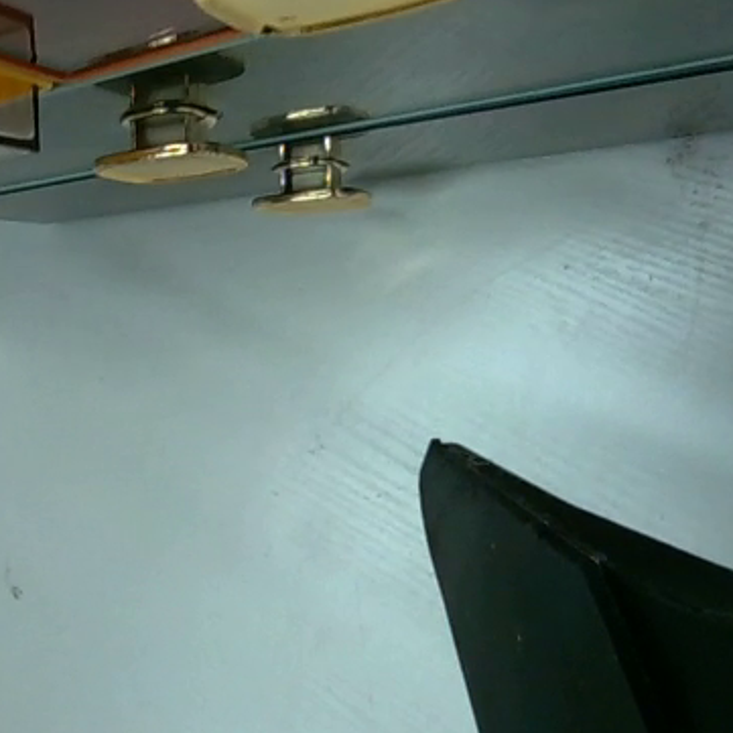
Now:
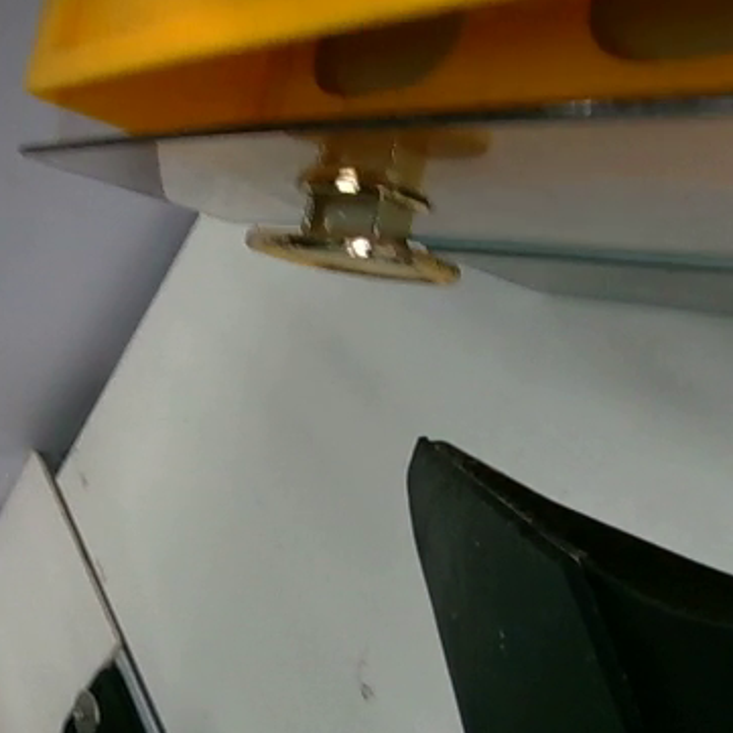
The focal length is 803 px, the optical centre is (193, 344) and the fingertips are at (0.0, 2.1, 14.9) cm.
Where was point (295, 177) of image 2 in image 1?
out of view
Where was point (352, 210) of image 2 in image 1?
out of view
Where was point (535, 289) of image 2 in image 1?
[43, 221]
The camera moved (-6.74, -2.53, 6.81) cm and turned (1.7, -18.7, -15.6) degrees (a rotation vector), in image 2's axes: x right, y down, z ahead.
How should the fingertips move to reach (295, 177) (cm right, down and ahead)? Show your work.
Match in image 1: out of view, so can't triangulate
Estimated depth ≈ 14.9 cm
Right of the camera = (x − centre x) × depth ÷ focal length = (295 − 193) × 14.9 ÷ 803 = 1.9 cm
Down from the camera = (y − centre y) × depth ÷ focal length = (177 − 344) × 14.9 ÷ 803 = -3.1 cm
From the fingertips = (right, down, depth) − fingertips = (1.9, -3.1, 14.9) − (0.0, 2.1, 14.9) = (1.9, -5.2, 0.0) cm
Between the fingers? no
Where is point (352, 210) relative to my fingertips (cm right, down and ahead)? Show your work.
Match in image 1: out of view, so can't triangulate
Estimated depth ≈ 14.0 cm
Right of the camera = (x − centre x) × depth ÷ focal length = (352 − 193) × 14.0 ÷ 803 = 2.8 cm
Down from the camera = (y − centre y) × depth ÷ focal length = (210 − 344) × 14.0 ÷ 803 = -2.3 cm
From the fingertips = (right, down, depth) − fingertips = (2.8, -2.3, 14.0) − (0.0, 2.1, 14.9) = (2.8, -4.4, -0.9) cm
Between the fingers? no
